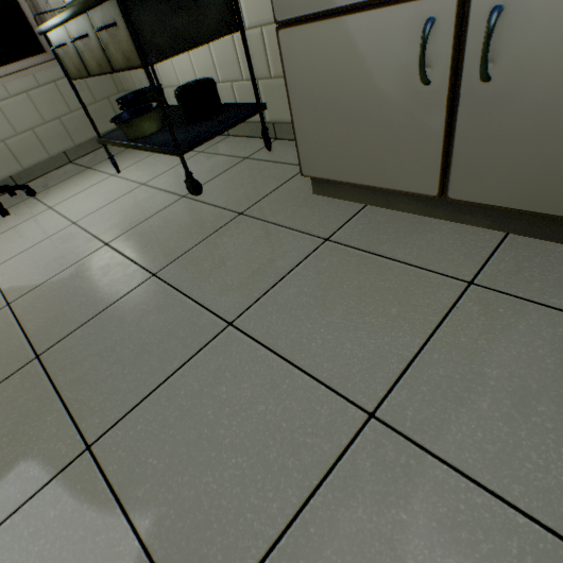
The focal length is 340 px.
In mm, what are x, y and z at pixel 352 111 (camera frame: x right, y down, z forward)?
(232, -569, 1179)

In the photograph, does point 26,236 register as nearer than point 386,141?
No

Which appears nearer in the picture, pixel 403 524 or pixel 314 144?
pixel 403 524

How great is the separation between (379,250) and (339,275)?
0.59 feet

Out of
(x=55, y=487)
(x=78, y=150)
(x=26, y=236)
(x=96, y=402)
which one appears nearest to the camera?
(x=55, y=487)

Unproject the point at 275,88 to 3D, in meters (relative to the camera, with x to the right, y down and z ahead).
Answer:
(-0.04, -1.14, 2.07)

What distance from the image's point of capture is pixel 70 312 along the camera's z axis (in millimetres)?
1289

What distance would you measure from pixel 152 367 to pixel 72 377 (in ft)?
0.91

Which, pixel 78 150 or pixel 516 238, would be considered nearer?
pixel 516 238

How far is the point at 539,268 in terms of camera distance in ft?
3.24

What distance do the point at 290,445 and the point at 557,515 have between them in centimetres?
46

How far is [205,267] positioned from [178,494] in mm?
818

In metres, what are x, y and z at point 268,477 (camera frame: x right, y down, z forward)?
(-0.03, 0.41, 0.70)

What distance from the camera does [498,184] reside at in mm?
1017

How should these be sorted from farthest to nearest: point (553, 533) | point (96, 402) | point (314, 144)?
1. point (314, 144)
2. point (96, 402)
3. point (553, 533)

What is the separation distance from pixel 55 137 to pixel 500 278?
3568 millimetres

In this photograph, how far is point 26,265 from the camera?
5.56ft

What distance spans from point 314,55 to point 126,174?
5.91 feet

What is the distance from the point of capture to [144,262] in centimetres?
146

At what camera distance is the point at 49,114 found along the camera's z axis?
2.91 m

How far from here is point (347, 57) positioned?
109 cm

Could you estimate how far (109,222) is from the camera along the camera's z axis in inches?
73.6

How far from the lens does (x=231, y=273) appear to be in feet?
4.15
